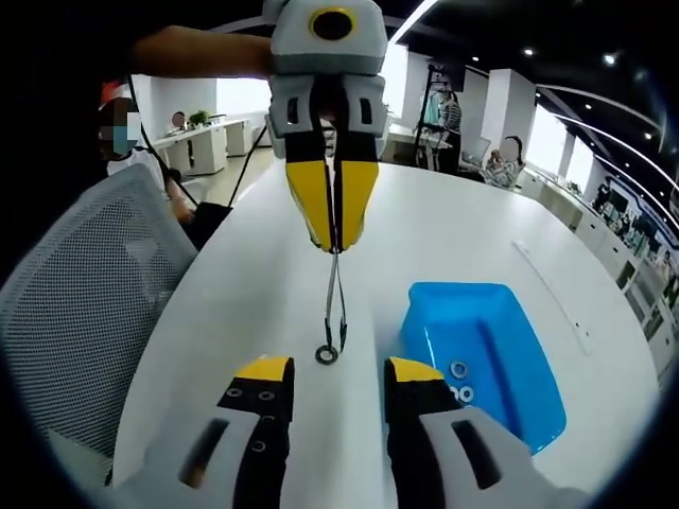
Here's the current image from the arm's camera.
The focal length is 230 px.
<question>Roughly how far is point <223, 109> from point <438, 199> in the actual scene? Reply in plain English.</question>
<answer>I get 4698 mm.</answer>
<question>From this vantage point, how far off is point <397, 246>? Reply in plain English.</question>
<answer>About 320 mm.</answer>
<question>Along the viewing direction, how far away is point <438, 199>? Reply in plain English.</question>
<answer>Depth: 497 mm.</answer>
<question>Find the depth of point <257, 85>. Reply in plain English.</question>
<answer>I'd estimate 3111 mm.</answer>
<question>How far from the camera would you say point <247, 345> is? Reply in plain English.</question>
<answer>Depth: 179 mm.</answer>
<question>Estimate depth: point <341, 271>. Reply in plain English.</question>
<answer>Estimated at 267 mm.</answer>
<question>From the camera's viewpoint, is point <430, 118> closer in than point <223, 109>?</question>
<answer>Yes.</answer>
